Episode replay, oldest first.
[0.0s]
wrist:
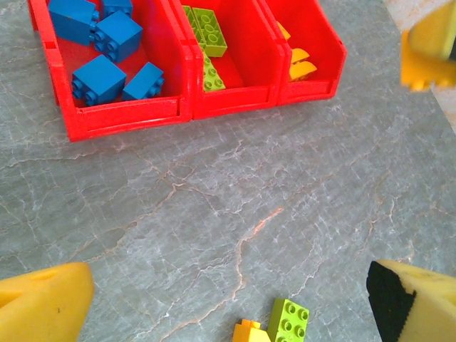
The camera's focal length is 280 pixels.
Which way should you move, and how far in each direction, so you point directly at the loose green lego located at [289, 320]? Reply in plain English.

Move the gripper 2.4 inches to the right and 7.0 inches down.

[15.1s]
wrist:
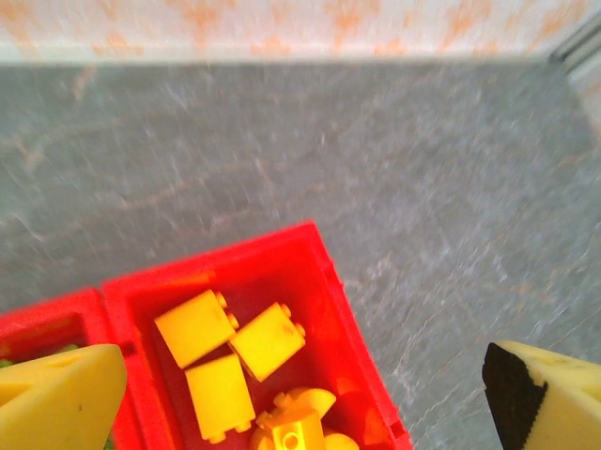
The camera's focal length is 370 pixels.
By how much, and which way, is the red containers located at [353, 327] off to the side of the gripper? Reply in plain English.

It's 1.2 inches to the right.

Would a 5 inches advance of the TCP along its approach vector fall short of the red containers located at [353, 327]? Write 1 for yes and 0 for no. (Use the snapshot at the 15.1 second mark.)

0

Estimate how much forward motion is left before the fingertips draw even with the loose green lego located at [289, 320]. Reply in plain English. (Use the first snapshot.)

4.4 inches more.

